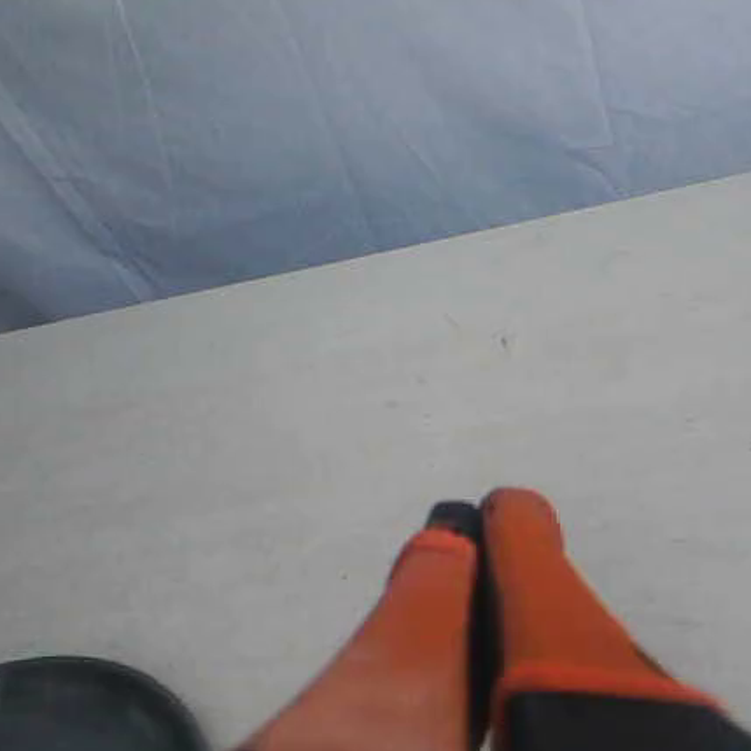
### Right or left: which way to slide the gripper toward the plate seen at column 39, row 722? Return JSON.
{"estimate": "left"}

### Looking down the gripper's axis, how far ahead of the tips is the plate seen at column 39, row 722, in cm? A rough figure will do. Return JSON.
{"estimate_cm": 19}

